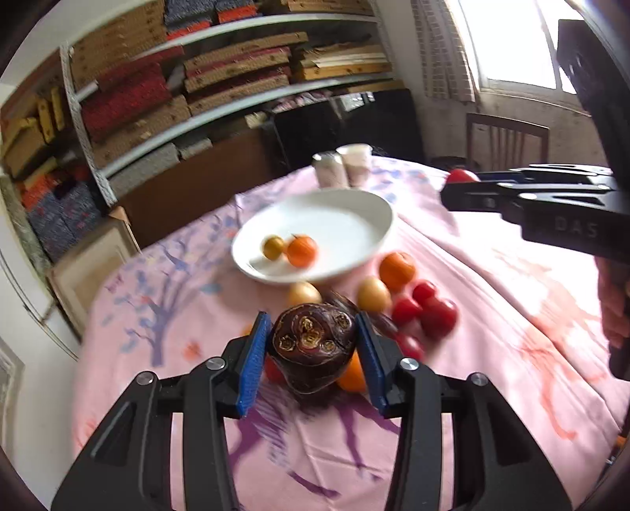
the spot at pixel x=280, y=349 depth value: 100 millimetres
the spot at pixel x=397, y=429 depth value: 150 millimetres
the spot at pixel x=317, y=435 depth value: 164 millimetres
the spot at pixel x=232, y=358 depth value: 83 millimetres
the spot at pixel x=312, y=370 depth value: 96 millimetres
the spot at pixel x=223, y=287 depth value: 349 millimetres
